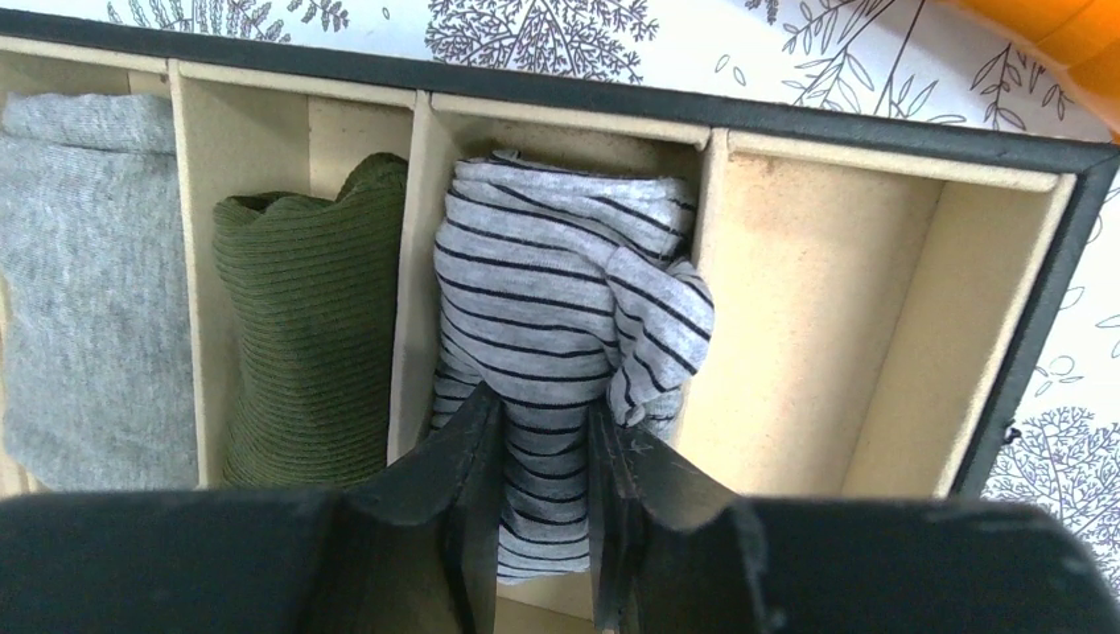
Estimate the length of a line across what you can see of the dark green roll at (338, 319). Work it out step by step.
Physical span ≈ 3.5 cm
Endpoints: (239, 319), (394, 319)
Apparent span = 394 − 239 = 155 px
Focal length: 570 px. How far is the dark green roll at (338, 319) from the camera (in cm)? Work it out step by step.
Depth = focal length × physical span / apparent span = 570 × 3.5 / 155 = 12.9 cm
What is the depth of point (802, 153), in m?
0.102
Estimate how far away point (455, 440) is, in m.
0.098
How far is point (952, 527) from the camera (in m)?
0.032
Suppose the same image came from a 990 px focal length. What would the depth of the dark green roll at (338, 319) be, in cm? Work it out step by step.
Depth = focal length × physical span / apparent span = 990 × 3.5 / 155 = 22.4 cm
